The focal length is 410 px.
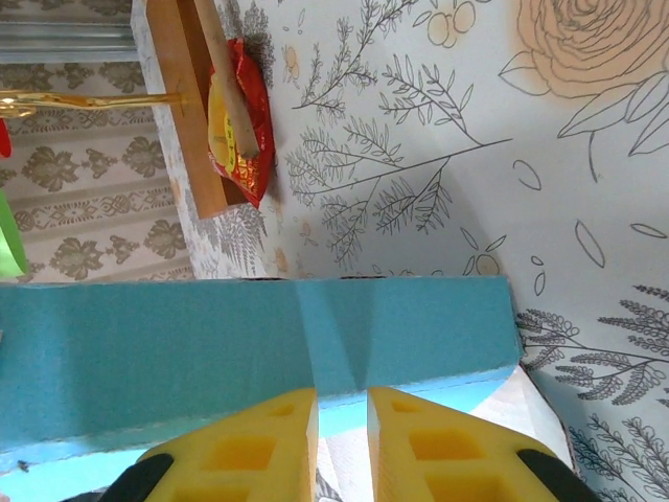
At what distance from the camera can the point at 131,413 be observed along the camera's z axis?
7.8 cm

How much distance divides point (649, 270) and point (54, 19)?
0.759 meters

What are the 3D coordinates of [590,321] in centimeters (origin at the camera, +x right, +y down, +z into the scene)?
(6.8, 1.9, 10.9)

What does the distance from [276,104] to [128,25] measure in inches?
21.68

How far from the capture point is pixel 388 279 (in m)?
0.113

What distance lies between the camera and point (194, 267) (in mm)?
629

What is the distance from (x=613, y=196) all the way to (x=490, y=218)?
0.037 meters

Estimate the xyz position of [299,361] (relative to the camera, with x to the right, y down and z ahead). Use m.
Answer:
(-0.009, 0.026, 0.096)

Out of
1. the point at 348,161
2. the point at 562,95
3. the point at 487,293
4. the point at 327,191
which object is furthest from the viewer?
the point at 327,191

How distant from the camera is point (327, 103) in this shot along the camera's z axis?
0.193 meters

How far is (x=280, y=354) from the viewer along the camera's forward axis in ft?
0.312

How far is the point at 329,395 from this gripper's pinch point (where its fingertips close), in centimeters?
0.5

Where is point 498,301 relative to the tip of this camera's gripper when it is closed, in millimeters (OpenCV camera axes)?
(48, -20, 32)

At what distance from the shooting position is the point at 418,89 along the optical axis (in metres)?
0.141

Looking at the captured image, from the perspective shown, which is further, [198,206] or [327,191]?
[198,206]

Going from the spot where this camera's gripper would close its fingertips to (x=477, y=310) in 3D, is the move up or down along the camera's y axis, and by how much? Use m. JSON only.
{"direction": "up", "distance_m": 0.018}

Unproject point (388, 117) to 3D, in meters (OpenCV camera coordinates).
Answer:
(0.020, -0.052, 0.158)

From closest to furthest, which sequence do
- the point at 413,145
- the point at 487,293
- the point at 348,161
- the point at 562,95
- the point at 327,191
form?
the point at 562,95 → the point at 487,293 → the point at 413,145 → the point at 348,161 → the point at 327,191

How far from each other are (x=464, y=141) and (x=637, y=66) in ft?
0.164

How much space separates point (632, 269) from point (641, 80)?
42 millimetres

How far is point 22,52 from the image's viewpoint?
0.586m

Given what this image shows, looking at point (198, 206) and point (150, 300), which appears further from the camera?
point (198, 206)

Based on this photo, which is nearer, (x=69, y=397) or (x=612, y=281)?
(x=69, y=397)

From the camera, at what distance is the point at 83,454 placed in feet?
0.251

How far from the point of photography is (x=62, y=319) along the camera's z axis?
0.248 feet

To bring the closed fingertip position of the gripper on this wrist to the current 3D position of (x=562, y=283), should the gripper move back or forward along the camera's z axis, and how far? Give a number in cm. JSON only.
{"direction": "forward", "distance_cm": 2.0}

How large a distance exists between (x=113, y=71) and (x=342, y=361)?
28.93 inches
